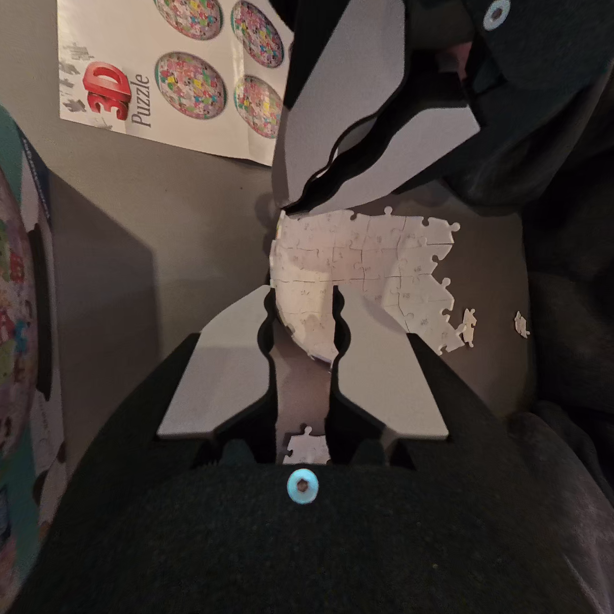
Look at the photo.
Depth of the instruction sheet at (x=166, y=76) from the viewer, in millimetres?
172 millimetres

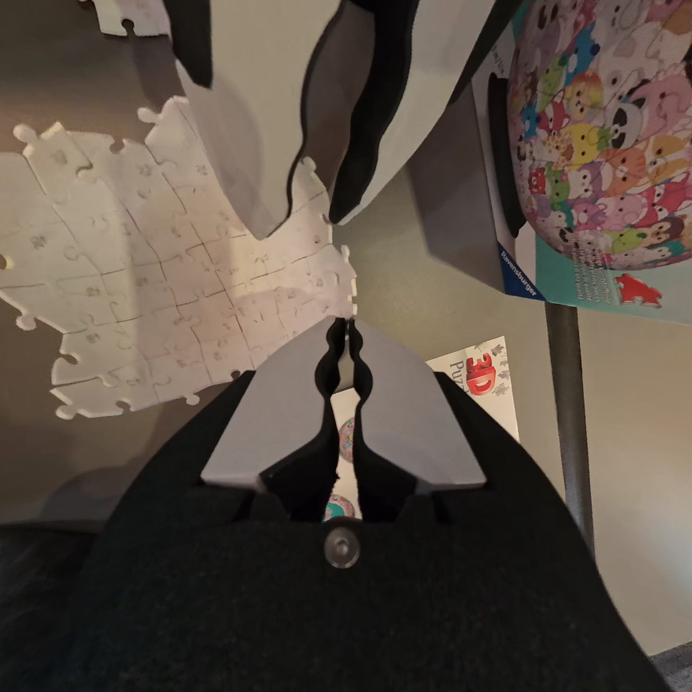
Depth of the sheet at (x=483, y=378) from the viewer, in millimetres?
220 millimetres

